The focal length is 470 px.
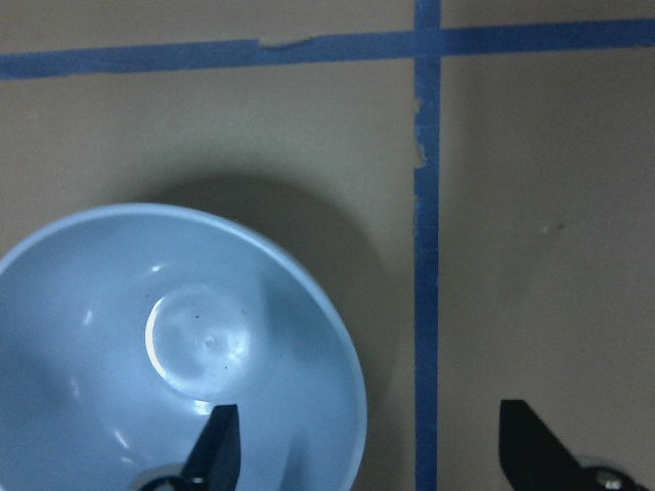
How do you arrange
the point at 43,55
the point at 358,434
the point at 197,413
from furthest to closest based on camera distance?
the point at 197,413
the point at 43,55
the point at 358,434

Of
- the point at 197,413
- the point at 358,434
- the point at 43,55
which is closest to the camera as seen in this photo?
the point at 358,434

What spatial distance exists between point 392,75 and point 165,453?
0.182 metres

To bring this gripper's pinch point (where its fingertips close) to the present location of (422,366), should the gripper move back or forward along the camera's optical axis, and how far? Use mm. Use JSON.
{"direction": "forward", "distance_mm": 44}

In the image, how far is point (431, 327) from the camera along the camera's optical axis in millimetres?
200

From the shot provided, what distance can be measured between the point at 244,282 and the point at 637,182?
0.159 metres

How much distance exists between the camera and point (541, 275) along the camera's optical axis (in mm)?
193

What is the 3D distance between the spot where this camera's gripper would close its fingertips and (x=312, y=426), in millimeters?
32

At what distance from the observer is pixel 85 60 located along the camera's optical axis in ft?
0.604

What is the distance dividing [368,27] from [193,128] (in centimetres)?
7.7

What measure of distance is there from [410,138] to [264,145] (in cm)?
5.7

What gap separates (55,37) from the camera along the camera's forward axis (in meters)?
0.183

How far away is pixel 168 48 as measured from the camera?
18.2cm

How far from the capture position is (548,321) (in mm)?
197

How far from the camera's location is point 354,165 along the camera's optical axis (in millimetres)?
187

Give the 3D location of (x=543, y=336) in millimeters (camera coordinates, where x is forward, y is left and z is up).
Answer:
(199, -89, -37)

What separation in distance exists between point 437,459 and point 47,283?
0.176 metres

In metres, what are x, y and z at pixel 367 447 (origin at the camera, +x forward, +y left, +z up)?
(0.214, -0.017, -0.090)

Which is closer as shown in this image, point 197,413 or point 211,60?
point 211,60

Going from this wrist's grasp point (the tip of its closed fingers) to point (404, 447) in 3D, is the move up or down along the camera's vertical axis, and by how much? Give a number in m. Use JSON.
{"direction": "down", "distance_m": 0.032}

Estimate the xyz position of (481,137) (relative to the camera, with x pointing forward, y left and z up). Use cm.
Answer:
(18.3, -5.8, 4.2)

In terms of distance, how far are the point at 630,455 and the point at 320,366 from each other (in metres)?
0.147

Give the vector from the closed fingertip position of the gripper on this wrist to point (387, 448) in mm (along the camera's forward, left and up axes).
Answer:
(53, -13, -33)

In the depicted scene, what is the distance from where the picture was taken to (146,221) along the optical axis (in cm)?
16.7

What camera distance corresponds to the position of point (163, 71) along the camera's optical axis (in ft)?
0.602

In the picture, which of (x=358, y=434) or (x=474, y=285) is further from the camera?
(x=474, y=285)

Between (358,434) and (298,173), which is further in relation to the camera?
(298,173)
